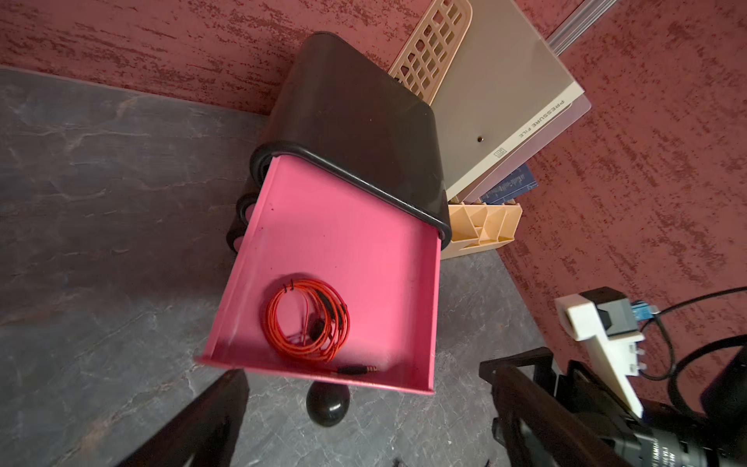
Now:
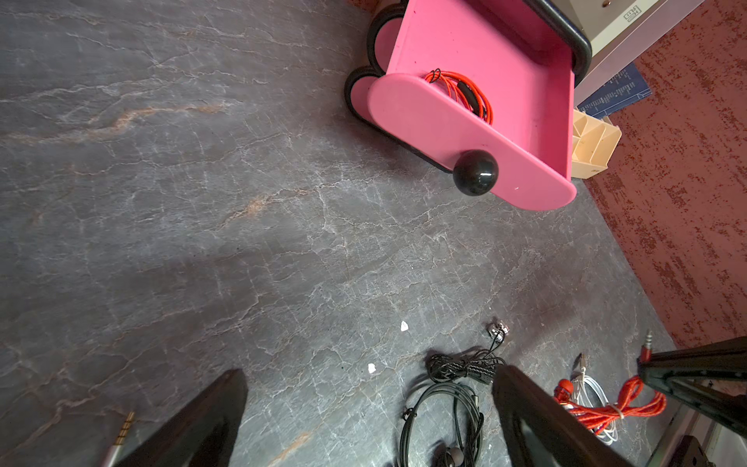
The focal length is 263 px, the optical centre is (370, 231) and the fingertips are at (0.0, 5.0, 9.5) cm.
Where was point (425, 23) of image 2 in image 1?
[284, 217]
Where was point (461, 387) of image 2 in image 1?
out of view
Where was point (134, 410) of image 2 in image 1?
out of view
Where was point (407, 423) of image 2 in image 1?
out of view
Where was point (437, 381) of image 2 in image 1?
out of view
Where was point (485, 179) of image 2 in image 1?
[335, 413]
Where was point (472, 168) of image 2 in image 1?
[321, 404]
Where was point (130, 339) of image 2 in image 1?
out of view
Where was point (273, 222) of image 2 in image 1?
[118, 448]
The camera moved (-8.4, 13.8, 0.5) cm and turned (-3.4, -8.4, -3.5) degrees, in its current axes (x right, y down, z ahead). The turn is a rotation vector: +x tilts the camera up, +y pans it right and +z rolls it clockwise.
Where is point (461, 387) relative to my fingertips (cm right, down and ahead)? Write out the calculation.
Match in image 1: out of view, so can't triangulate
Depth ~ 23.6 cm
Right of the camera ~ 8.2 cm
Down from the camera ~ 13.1 cm
From the fingertips = (right, down, depth) - fingertips = (8.2, 13.1, 23.6) - (0.0, 5.0, 9.5) = (8.2, 8.1, 14.1) cm
Would the fingertips close on that exact spot? no
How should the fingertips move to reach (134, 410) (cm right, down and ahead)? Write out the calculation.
Match in image 1: out of view, so can't triangulate
Depth ~ 14.9 cm
Right of the camera ~ -13.5 cm
Down from the camera ~ 9.6 cm
From the fingertips = (right, down, depth) - fingertips = (-13.5, 9.6, 14.9) - (0.0, 5.0, 9.5) = (-13.5, 4.6, 5.4) cm
Would the fingertips close on that exact spot? no
